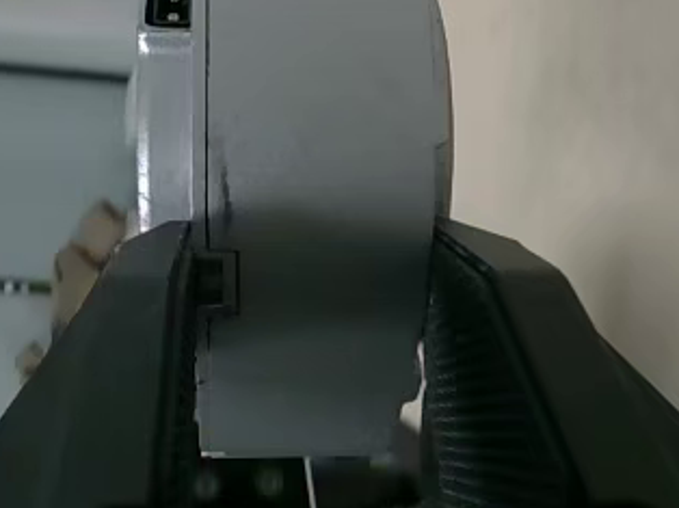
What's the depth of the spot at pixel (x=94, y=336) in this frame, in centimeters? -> It's about 7.0 centimeters away.
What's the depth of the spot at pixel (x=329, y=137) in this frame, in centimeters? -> It's about 9.0 centimeters away.
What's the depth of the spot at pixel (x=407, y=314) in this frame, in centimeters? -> It's about 9.8 centimeters away.
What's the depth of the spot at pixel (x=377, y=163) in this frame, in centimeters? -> It's about 9.1 centimeters away.
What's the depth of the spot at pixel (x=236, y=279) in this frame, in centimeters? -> It's about 9.2 centimeters away.
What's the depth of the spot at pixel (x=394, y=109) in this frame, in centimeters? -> It's about 9.1 centimeters away.
